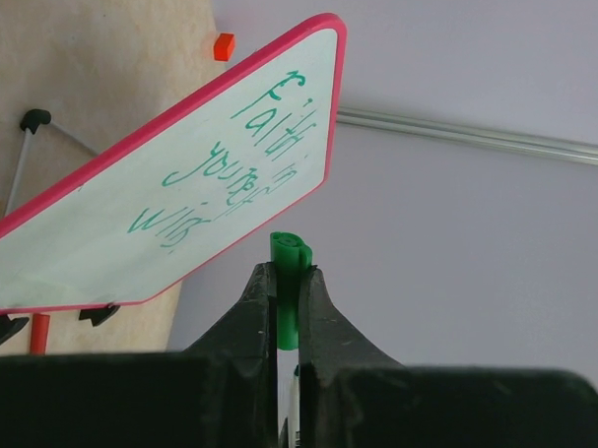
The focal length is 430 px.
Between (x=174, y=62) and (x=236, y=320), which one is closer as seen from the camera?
(x=236, y=320)

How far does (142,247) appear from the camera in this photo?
1.124 ft

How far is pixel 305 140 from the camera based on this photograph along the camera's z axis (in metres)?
0.35

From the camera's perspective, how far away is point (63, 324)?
40.0cm

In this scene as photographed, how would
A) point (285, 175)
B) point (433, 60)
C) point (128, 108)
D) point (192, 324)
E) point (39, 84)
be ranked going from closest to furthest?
point (39, 84) < point (285, 175) < point (128, 108) < point (433, 60) < point (192, 324)

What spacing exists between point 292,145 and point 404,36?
475mm

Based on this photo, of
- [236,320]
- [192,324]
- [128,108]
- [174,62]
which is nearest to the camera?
[236,320]

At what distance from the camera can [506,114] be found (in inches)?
33.98

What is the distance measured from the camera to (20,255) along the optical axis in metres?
0.23

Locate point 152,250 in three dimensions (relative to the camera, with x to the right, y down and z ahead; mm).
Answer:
(-127, 23, 363)

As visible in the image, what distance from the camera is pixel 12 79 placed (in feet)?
0.93

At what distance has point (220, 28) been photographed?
2.433 ft

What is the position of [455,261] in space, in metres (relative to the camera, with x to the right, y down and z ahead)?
(0.312, 0.075, 0.857)

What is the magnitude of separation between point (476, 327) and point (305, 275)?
2.577 ft

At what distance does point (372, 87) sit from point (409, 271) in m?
0.37

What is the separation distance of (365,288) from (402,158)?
296 mm

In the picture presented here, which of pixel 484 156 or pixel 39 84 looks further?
pixel 484 156

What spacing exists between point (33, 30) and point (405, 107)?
0.74 metres

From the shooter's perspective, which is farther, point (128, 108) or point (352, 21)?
point (352, 21)

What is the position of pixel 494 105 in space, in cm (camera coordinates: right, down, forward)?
(38.4, -23.3, 84.4)

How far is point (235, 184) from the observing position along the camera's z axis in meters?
0.35

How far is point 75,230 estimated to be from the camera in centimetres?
24.4

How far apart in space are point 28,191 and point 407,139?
77.3cm
